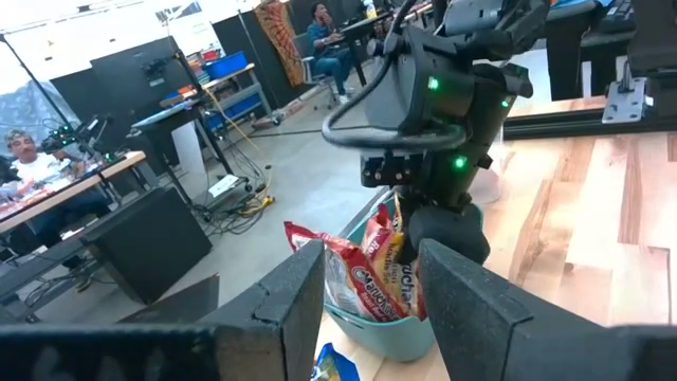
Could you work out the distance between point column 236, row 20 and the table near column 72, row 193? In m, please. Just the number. 3.693
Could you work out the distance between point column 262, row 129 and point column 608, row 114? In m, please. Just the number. 5.213
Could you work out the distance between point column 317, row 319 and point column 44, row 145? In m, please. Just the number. 3.449
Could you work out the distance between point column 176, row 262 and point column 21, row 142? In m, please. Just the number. 1.696
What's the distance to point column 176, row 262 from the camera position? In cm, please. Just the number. 238.4
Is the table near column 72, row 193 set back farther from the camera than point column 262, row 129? nope
